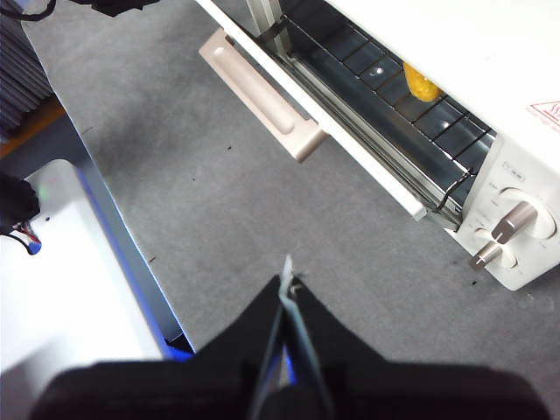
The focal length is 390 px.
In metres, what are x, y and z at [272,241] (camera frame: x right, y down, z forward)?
(-0.015, 0.035, 0.416)

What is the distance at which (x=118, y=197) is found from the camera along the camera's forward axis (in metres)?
0.475

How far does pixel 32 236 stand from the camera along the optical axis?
0.475 m

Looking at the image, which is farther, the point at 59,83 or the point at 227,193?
the point at 59,83

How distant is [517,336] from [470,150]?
0.582 feet

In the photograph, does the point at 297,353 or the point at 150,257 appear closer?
the point at 297,353

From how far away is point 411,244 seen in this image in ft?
1.263

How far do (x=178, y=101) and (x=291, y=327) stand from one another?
46.1cm

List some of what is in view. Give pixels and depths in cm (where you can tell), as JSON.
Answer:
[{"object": "corn", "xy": [420, 85]}, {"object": "table", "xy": [220, 211], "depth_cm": 44.1}]

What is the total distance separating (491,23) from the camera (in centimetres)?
21.9

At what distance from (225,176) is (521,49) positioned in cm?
31.7

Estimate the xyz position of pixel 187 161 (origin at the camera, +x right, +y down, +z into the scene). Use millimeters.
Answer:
(-119, -57, 474)

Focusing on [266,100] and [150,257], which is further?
[150,257]

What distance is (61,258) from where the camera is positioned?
461 millimetres

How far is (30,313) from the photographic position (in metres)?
0.445

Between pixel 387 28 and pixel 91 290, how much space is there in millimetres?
397

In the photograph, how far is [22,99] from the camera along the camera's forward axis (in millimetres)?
1462

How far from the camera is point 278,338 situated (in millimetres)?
103
